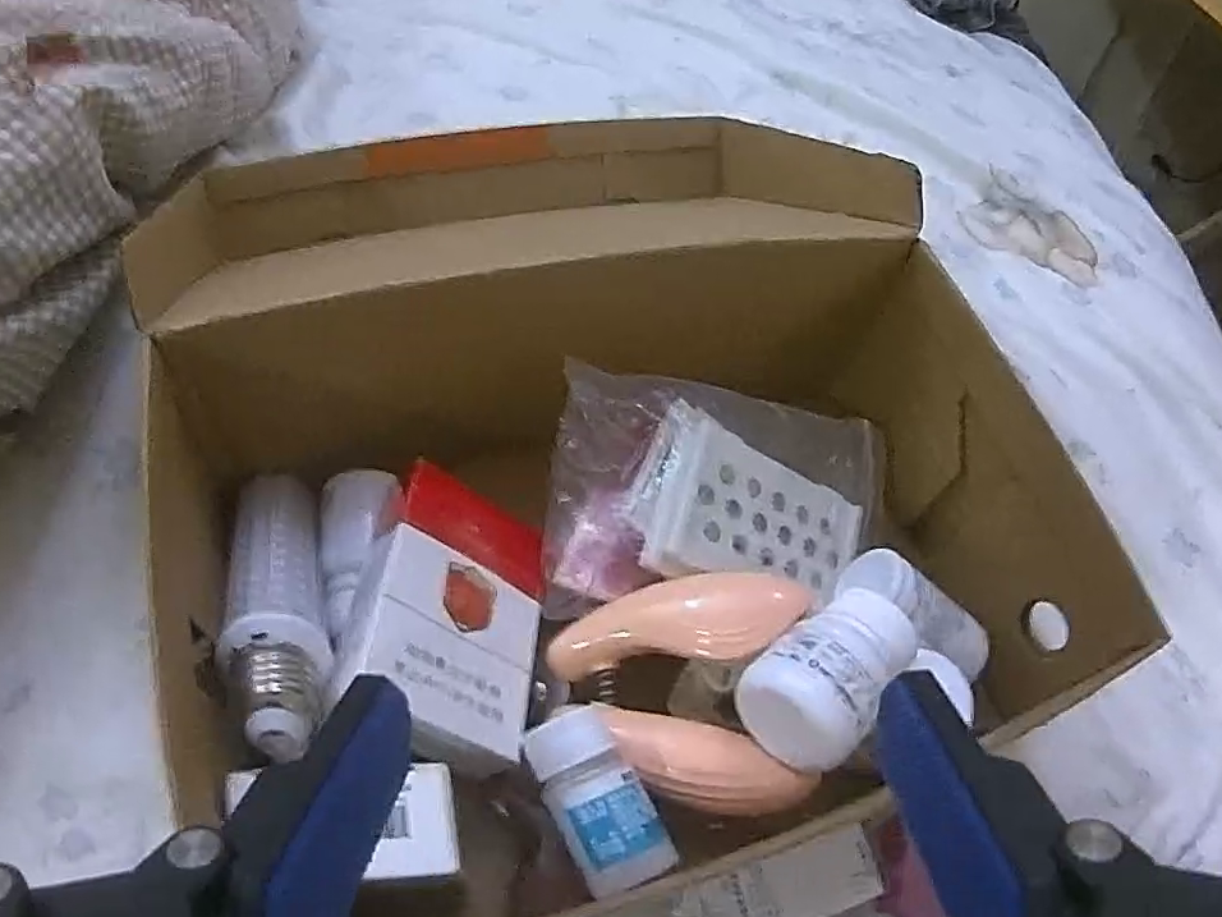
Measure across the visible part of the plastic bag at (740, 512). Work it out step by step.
Actual size ≈ 11.9 cm
Edges: (550, 486), (871, 530)
Size in pixels = √((871 - 550)² + (530 - 486)²) = 324 px
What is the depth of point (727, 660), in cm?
23.9
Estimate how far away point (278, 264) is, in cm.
30.6
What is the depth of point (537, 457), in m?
0.317
